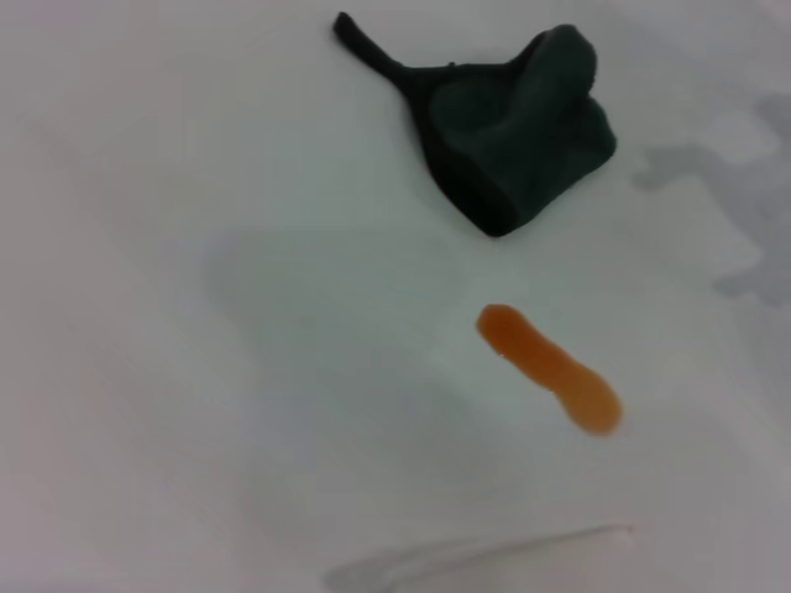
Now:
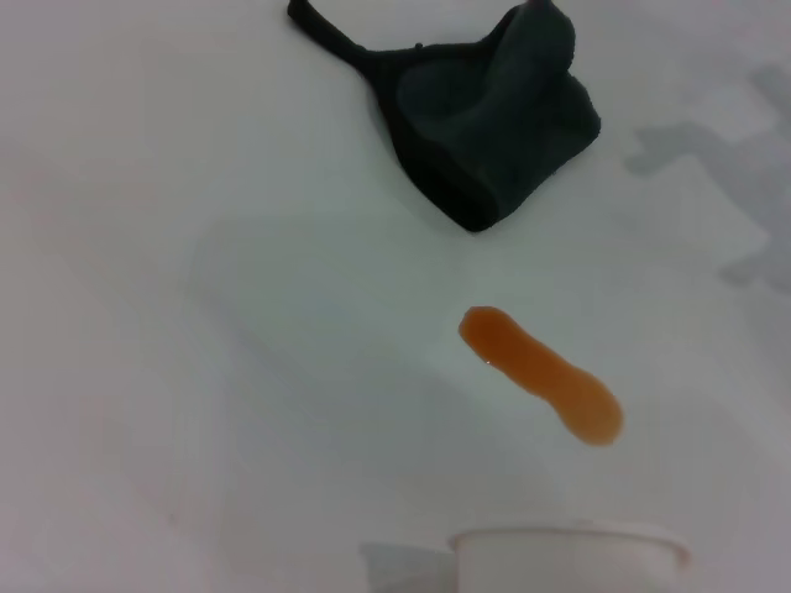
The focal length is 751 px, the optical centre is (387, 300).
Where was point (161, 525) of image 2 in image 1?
[213, 476]
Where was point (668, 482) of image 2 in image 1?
[659, 471]
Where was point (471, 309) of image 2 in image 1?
[487, 306]
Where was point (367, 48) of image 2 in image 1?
[404, 65]
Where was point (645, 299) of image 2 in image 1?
[649, 307]
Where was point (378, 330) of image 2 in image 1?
[405, 320]
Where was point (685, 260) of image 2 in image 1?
[687, 273]
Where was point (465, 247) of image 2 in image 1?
[484, 250]
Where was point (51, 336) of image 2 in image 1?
[121, 309]
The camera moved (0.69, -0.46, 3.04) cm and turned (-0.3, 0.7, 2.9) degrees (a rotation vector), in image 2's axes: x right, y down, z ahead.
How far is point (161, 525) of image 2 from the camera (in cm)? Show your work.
In image 1: (213, 476)
Lens distortion: small
With the camera's turn undone = (213, 476) rotated by (0.3, -0.7, -2.9) degrees = (213, 481)
Shift in x = 213 - 161 = 52 px
Pixels from centre = 213 - 387 = -174 px
Depth = (focal length * move right - pixels from centre * move ahead) / shift = (751 * 0.69 - (-174) * 3.04) / 52 = (518.19 - (-528.96)) / 52 = 1047.15 / 52 = 20.1 cm
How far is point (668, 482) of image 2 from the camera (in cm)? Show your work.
In image 1: (659, 471)
Lens distortion: small
With the camera's turn undone = (659, 471) rotated by (0.3, -0.7, -2.9) degrees = (657, 452)
Shift in y = 452 - 482 = -30 px
Pixels from centre = 452 - 300 = 152 px
Depth = (focal length * move down - pixels from centre * move ahead) / shift = (751 * (-0.46) - 152 * 3.04) / (-30) = (-345.46 - 462.08) / (-30) = -807.54 / (-30) = 26.9 cm
